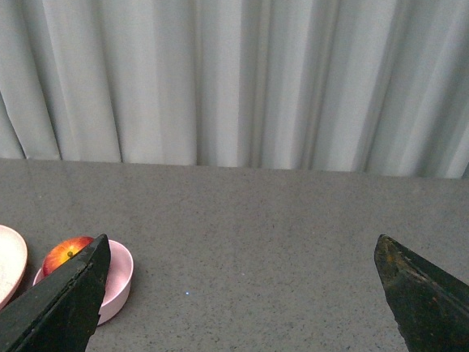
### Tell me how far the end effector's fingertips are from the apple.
0.347 meters.

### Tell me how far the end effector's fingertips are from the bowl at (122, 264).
0.373 meters.

